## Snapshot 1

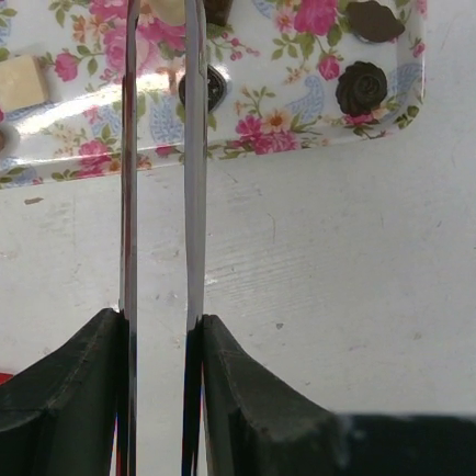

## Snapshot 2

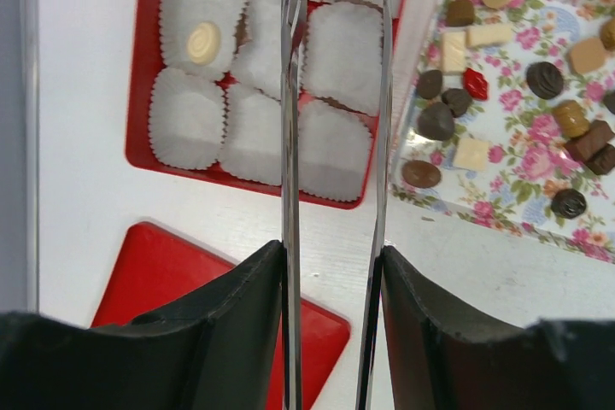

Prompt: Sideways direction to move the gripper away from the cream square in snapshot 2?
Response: left

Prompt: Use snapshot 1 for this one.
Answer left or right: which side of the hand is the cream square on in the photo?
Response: left

